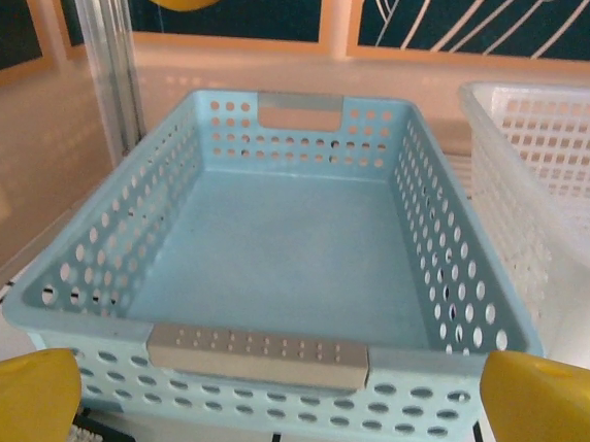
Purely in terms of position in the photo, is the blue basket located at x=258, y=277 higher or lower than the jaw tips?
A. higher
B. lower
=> A
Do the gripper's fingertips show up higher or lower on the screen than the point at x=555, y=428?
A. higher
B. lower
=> A
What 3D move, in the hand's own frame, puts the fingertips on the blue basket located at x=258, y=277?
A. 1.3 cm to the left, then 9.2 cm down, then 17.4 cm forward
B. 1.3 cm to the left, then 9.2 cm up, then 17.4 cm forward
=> A
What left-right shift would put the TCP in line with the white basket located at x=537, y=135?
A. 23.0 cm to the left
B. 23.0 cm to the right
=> B
